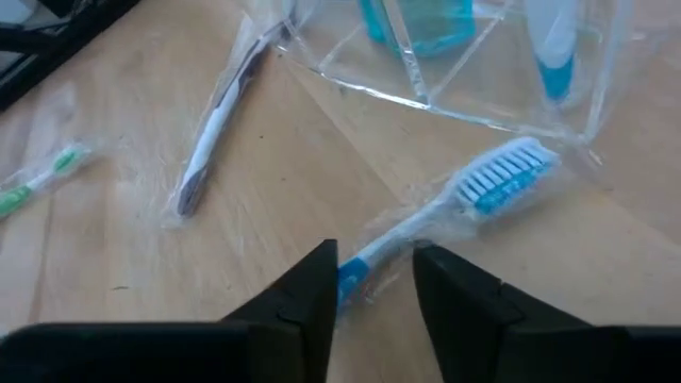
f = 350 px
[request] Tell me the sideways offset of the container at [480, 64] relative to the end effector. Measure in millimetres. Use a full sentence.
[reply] Lining my fingers up with the container at [480, 64] takes a sideways move of 44 millimetres right.
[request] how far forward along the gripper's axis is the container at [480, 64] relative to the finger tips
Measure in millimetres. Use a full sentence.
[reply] In the pointing direction, the distance still to close between the jaws and the container at [480, 64] is 48 millimetres.
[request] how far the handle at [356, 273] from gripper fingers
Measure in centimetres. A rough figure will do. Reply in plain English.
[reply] Straight-line range from the fingertips to the handle at [356, 273]: 1 centimetre.
